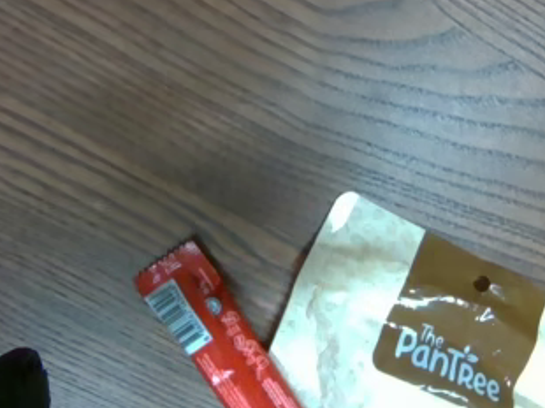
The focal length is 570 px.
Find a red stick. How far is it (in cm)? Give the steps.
Position in the image: (241, 371)
Edges: (220, 400), (271, 364)
Size in pixels = sqrt((271 - 220)^2 + (400 - 364)^2) = 62 px
Physical size: about 2.8 cm
Distance from the camera = focal length * physical size / size in pixels = 570 * 2.8 / 62 = 25.7 cm
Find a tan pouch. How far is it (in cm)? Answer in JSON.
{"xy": [457, 363], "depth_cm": 25.6}
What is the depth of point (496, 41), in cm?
26.1
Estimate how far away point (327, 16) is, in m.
0.251
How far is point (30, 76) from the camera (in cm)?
24.1
